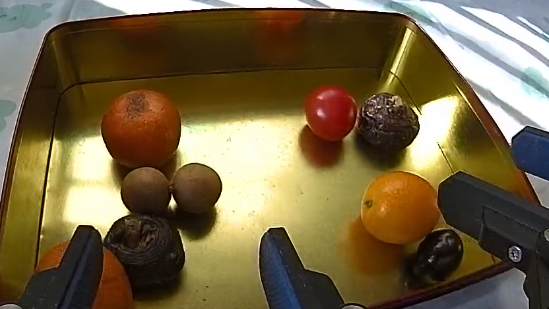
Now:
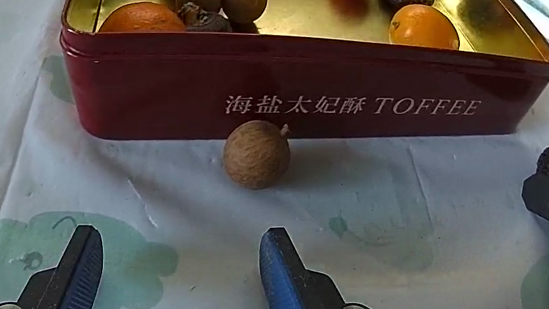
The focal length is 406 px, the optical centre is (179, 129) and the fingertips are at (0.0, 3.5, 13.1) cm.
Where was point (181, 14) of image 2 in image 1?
[122, 237]
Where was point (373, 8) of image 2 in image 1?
[348, 150]
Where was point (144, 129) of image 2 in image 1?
out of view
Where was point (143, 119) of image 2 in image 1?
out of view
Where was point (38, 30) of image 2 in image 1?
out of view
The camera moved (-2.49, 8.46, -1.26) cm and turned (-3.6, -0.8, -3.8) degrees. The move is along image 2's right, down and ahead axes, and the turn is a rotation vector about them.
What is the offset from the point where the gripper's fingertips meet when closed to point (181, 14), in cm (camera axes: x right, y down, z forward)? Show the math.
Match in image 1: (122, 237)
Lens distortion: small
Without the rotation = (122, 237) rotated by (3.6, 0.8, 3.8) degrees = (122, 206)
Disparity in y = 206 − 14 = 192 px
Pixels from centre = 206 − 129 = 77 px
Depth = (focal length × move down − pixels from centre × move ahead) / disparity = (406 × 8.46 − 77 × (-1.26)) / 192 = (3434.76 − (-97.02)) / 192 = 3531.78 / 192 = 18.4 cm
Right of the camera = (x − centre x) × depth / focal length = (181 − 179) × 18.4 / 406 = 0.1 cm
Down from the camera = (y − centre y) × depth / focal length = (14 − 129) × 18.4 / 406 = -5.2 cm
Offset = (right, down, depth) − fingertips = (0.1, -5.2, 18.4) − (0.0, 3.5, 13.1) = (0.1, -8.7, 5.3) cm
Is that point where the fingertips would close? no
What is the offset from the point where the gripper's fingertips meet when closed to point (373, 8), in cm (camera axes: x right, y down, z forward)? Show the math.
Match in image 1: (348, 150)
Lens distortion: too large to triangulate
Depth by eye ≈ 23.3 cm
Right of the camera ≈ 12.5 cm
Down from the camera ≈ -7.8 cm
Offset = (right, down, depth) − fingertips = (12.5, -7.8, 23.3) − (0.0, 3.5, 13.1) = (12.5, -11.3, 10.2) cm
Is that point where the fingertips would close? no
